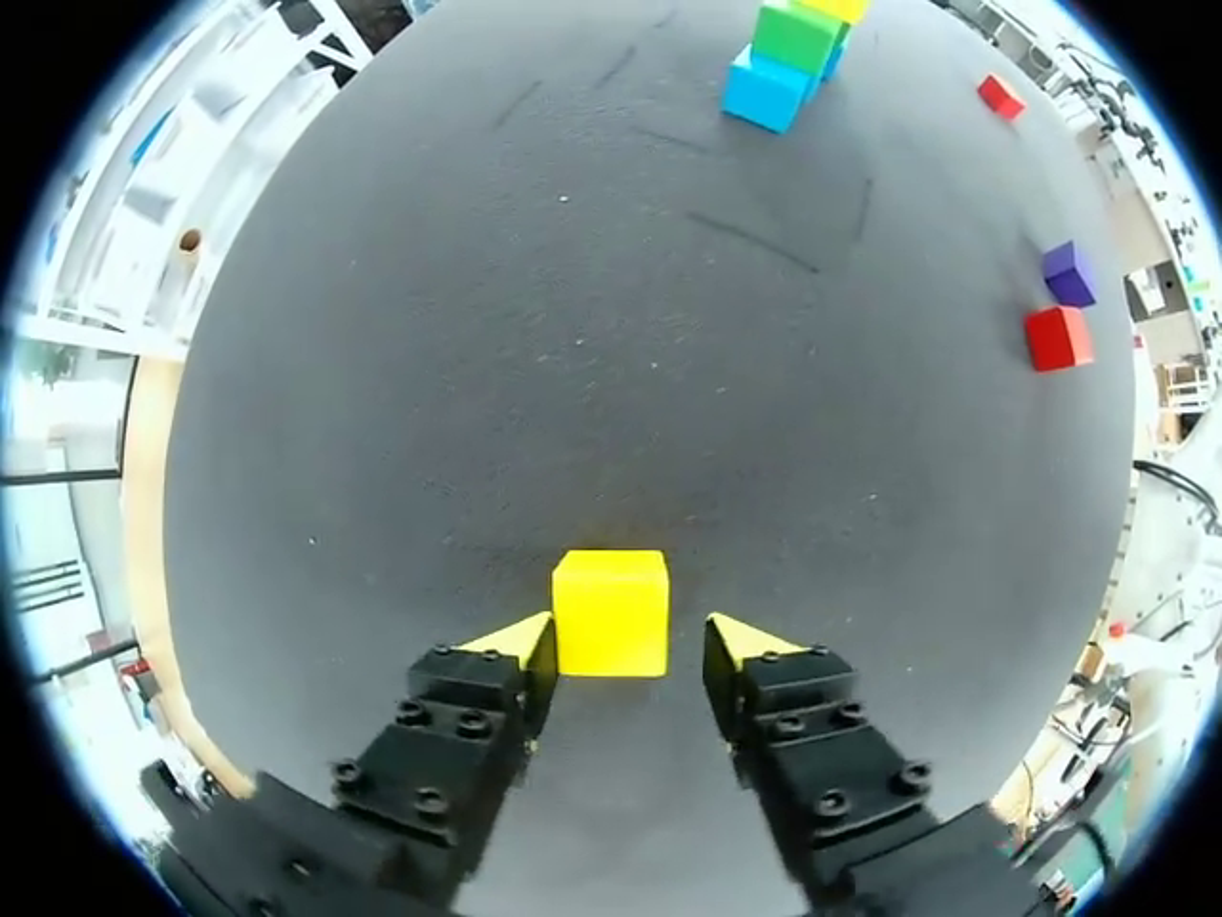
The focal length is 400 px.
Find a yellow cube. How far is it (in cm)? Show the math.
Pixel: (608, 593)
Edge pixels: (554, 613), (667, 613)
Size in pixels = 667 - 554 = 113 px
Actual size: about 2.9 cm
Distance from the camera = focal length * actual size / size in pixels = 400 * 2.9 / 113 = 10.3 cm
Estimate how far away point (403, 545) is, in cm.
12.9
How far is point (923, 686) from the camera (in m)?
0.12
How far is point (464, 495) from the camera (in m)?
0.13
